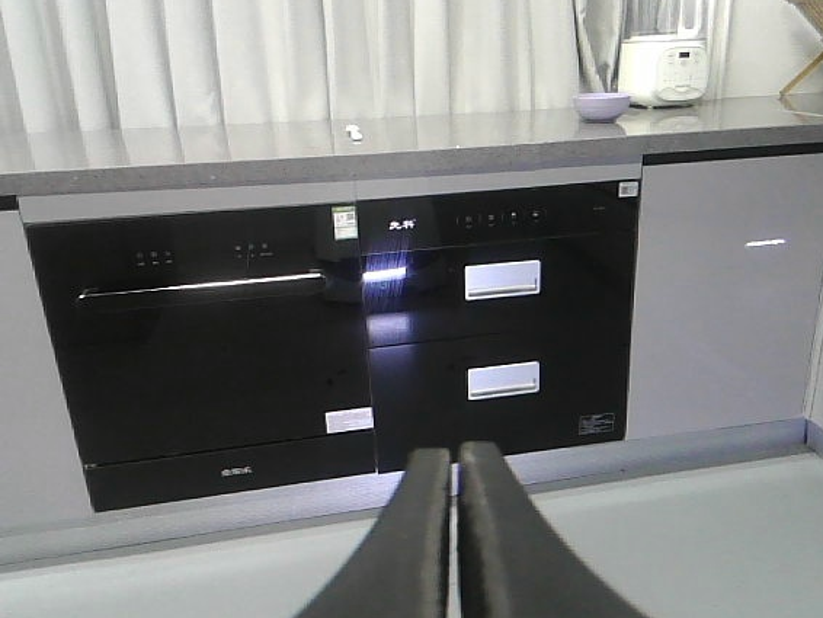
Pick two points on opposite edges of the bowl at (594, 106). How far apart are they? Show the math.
Real size ≈ 11.9 cm
Edges: (575, 106), (628, 106)
Size in the image = 628 - 575 = 53 px
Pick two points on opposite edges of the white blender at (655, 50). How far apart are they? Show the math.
Real size ≈ 21.3 cm
Edges: (621, 50), (707, 50)
Size in the image = 707 - 621 = 86 px
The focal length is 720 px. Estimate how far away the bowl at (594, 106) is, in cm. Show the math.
Distance from the camera = focal length · real size / size in the image = 720 · 11.9 / 53 = 161.7 cm
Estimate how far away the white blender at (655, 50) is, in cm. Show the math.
Distance from the camera = focal length · real size / size in the image = 720 · 21.3 / 86 = 178.3 cm
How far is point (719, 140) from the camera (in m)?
1.486
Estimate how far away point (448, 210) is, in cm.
144.2
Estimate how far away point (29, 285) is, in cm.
133.3
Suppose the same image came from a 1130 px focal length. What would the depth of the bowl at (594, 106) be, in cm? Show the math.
Distance from the camera = focal length · real size / size in the image = 1130 · 11.9 / 53 = 253.7 cm
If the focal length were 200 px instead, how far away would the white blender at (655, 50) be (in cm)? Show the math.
Distance from the camera = focal length · real size / size in the image = 200 · 21.3 / 86 = 49.5 cm
